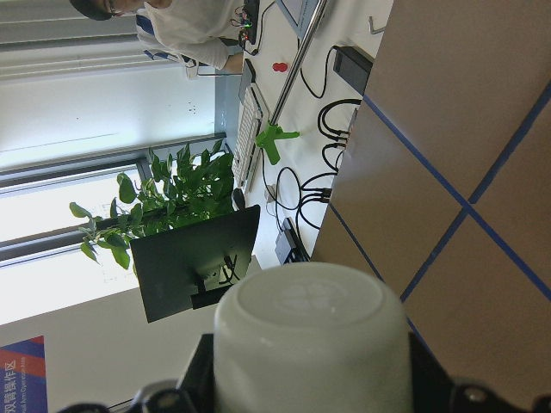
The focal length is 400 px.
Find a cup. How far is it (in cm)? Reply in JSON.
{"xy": [311, 335], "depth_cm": 10.5}
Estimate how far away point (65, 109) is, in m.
3.33
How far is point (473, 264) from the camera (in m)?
0.49
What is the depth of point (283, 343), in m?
0.10
